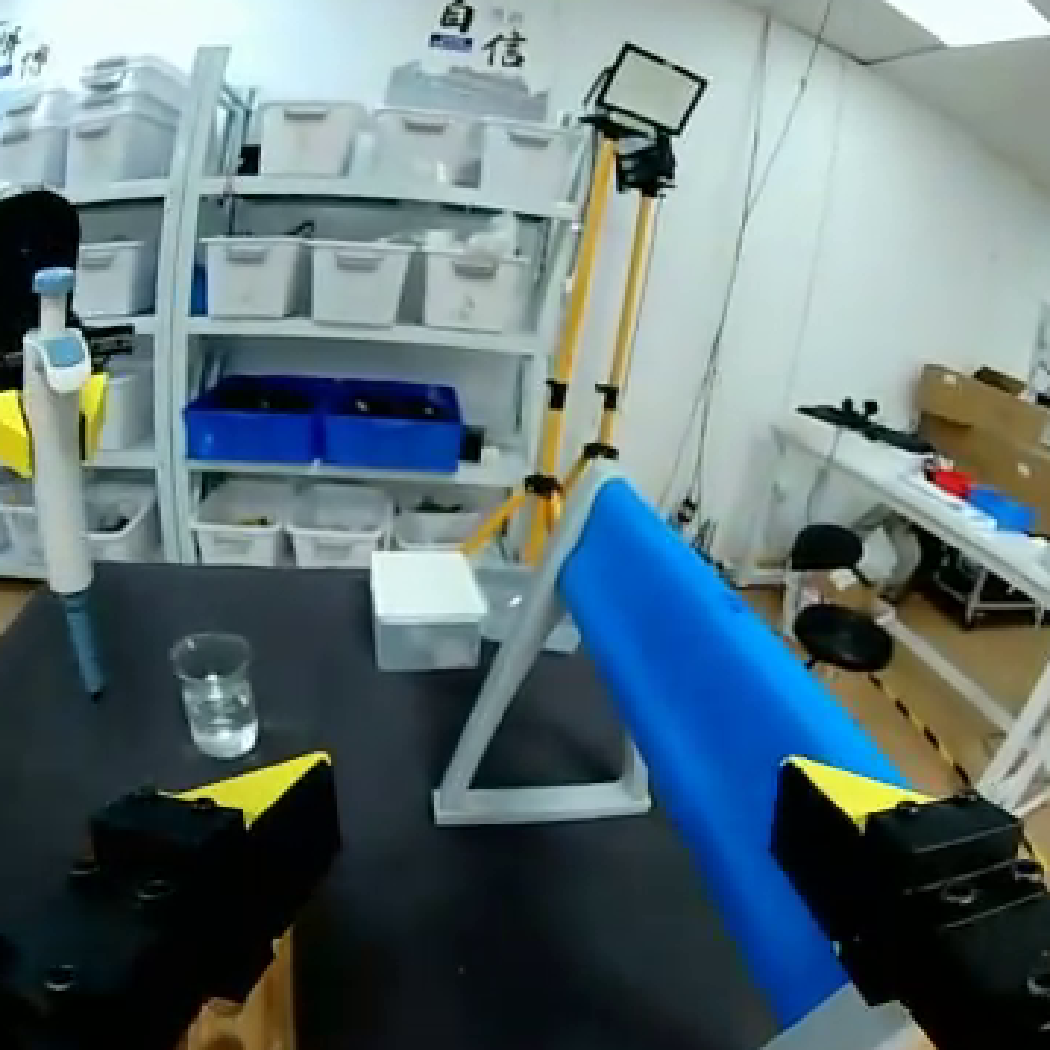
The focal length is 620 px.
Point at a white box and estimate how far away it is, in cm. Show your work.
Pixel: (426, 602)
Edge pixels: (373, 611), (485, 611)
Span in the image = 485 - 373 = 112 px
Physical span: about 10.4 cm
Distance = focal length * physical span / span in the image = 620 * 10.4 / 112 = 57.6 cm
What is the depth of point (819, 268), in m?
2.465
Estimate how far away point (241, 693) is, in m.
0.416
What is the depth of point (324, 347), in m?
2.110
